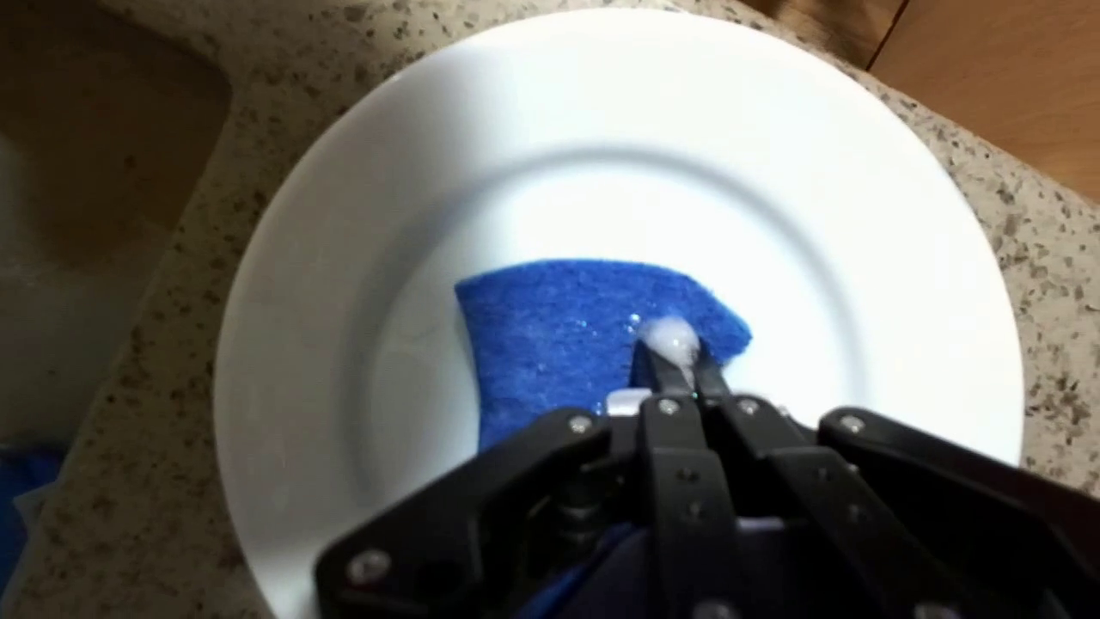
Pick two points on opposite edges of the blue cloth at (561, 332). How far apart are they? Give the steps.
Actual size: about 6.8 cm
Edges: (473, 365), (700, 283)
Apparent size = sqrt((700 - 473)^2 + (365 - 283)^2) = 241 px
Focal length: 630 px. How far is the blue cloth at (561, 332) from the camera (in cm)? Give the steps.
Depth = focal length * actual size / apparent size = 630 * 6.8 / 241 = 17.8 cm
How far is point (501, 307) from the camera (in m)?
0.175
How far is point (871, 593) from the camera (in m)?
0.073
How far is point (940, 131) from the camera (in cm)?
18.7
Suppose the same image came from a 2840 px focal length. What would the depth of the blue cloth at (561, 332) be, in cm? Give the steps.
Depth = focal length * actual size / apparent size = 2840 * 6.8 / 241 = 80.1 cm
